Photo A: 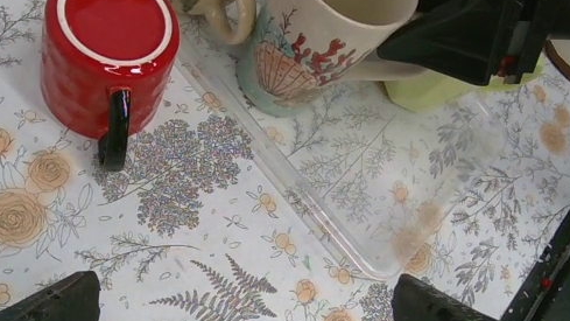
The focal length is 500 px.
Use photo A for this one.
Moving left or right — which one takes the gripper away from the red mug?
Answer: right
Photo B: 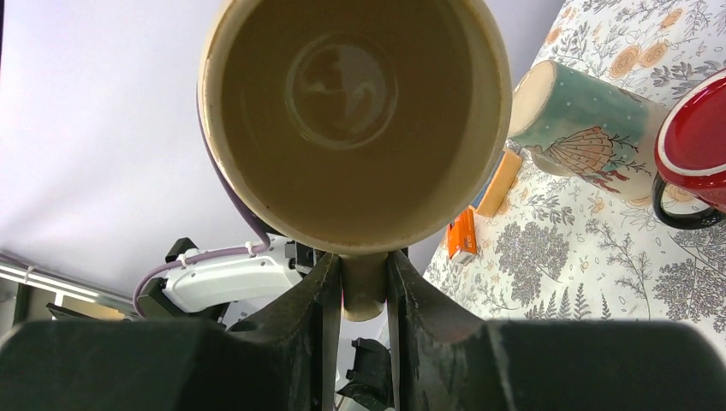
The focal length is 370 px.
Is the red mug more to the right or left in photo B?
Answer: right
